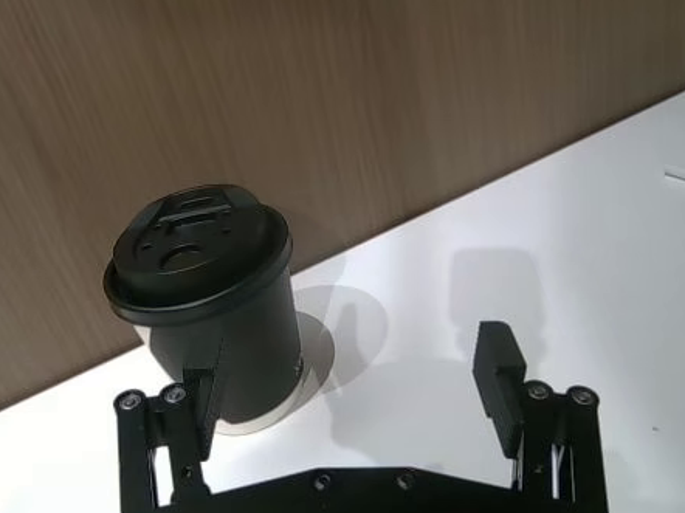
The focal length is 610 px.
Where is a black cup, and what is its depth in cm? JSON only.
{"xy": [197, 271], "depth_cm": 25.6}
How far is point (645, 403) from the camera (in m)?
0.275
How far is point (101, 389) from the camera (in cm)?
36.3
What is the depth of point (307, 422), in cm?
30.7
